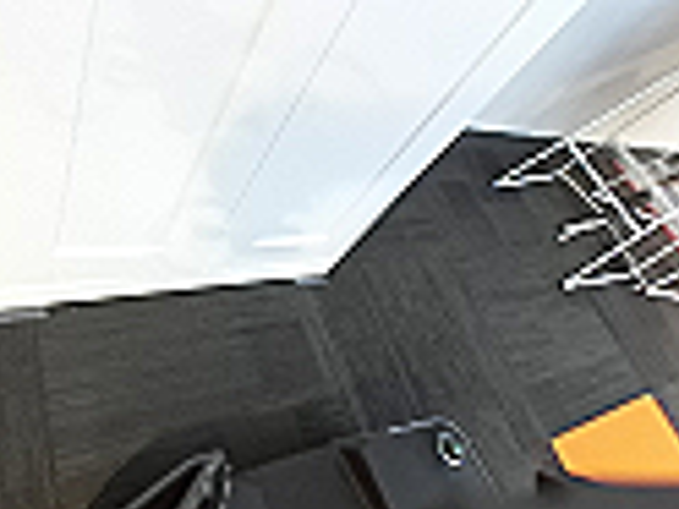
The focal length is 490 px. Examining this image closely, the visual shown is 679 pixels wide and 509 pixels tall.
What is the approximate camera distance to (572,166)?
2.548 meters

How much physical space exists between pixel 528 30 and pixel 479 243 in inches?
42.10

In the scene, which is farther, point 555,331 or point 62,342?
point 555,331

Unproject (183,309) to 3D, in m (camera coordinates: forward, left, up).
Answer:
(1.069, 0.350, -0.123)

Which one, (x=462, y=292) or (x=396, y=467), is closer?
(x=396, y=467)

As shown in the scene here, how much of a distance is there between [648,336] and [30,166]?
2164 mm

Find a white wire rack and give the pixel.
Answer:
(637, 205)

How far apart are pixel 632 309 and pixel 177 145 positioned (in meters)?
1.978

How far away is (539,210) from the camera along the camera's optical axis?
214.0 cm

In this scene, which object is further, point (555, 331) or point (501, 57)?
point (555, 331)

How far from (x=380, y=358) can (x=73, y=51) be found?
1.007m

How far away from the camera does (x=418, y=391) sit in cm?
130.0

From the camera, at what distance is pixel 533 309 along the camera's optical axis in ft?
5.712

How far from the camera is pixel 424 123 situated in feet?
2.980

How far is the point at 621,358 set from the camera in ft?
6.034

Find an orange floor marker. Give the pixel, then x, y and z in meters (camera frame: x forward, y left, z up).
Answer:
[626, 446], at (1.583, -0.873, -0.588)

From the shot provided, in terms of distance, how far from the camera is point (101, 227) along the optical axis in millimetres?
786

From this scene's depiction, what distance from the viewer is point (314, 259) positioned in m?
1.234

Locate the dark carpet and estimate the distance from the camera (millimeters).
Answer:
(106, 396), 878 millimeters

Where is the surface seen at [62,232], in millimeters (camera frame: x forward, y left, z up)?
(759, 452, 36)
